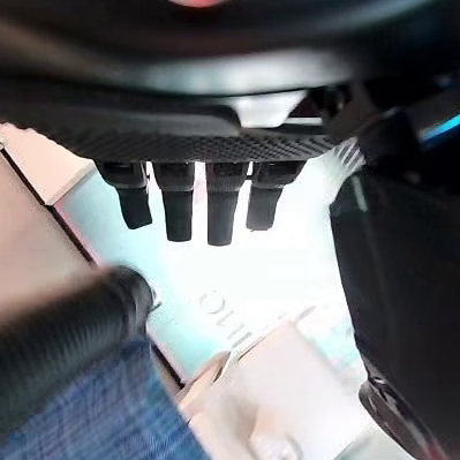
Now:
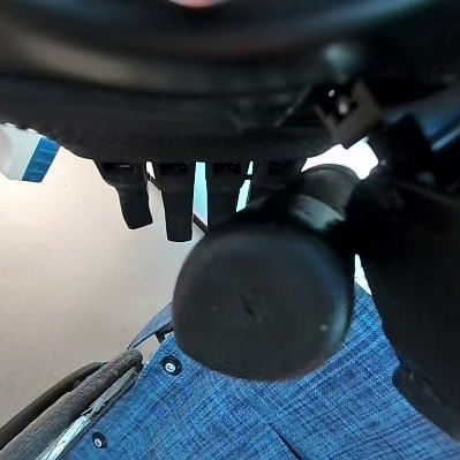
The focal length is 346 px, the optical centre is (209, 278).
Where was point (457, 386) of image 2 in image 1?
on the gripper
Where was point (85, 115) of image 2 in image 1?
on the gripper
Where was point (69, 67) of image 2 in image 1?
on the gripper
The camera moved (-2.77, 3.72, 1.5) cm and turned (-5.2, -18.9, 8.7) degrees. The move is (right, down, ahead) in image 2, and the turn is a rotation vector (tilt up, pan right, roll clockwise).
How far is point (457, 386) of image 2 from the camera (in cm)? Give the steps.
In image 1: it moves with the camera, so can't triangulate
Depth ≈ 6.0 cm
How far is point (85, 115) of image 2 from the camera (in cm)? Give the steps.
In image 1: it moves with the camera, so can't triangulate
Depth ≈ 5.5 cm
